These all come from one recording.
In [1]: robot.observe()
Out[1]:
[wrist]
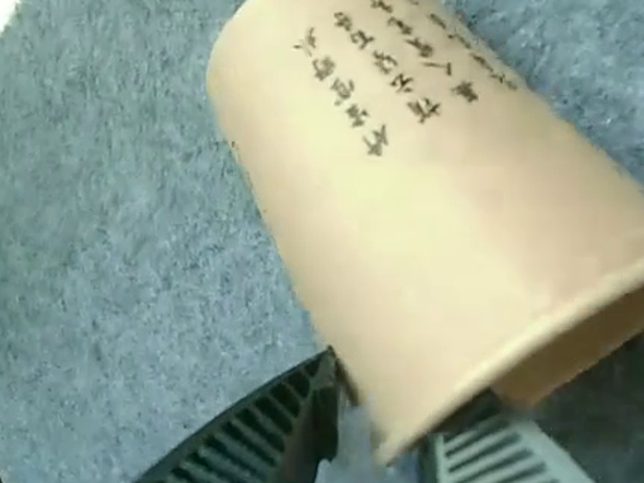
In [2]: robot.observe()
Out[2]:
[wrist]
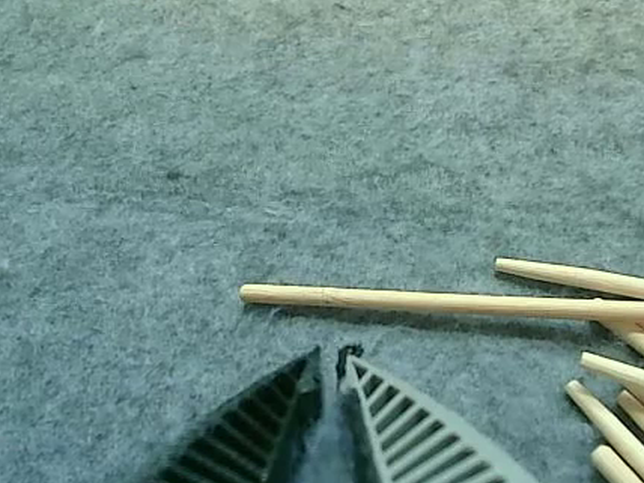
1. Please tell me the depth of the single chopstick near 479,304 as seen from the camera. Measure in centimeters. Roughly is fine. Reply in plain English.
About 18 cm.
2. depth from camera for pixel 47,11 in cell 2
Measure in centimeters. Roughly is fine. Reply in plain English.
30 cm or so.
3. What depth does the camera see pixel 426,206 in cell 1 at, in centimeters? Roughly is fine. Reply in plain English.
It's roughly 10 cm from the lens.
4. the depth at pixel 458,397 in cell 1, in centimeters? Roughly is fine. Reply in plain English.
Estimated at 9 cm.
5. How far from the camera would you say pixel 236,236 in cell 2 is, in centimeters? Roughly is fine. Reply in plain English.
I'd estimate 22 cm.
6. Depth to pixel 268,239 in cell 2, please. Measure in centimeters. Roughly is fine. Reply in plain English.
22 cm from the camera.
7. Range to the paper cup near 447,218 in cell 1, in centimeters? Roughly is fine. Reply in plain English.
Its depth is about 10 cm.
